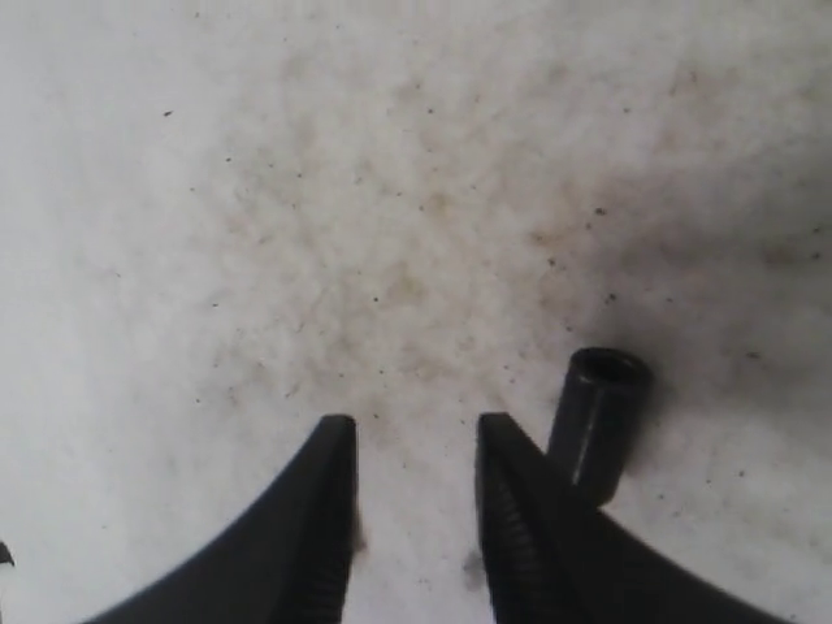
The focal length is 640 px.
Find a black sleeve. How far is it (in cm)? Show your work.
Location: (598, 416)
Opposite edges: (557, 412), (630, 434)
Size in pixels = √((630 - 557)² + (434 - 412)²) = 76 px
Real size ≈ 1.6 cm
Depth = focal length · real size / size in pixels = 640 · 1.6 / 76 = 13.5 cm
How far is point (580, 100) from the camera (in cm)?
13.7
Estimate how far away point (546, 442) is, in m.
0.169
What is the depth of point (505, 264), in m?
0.161
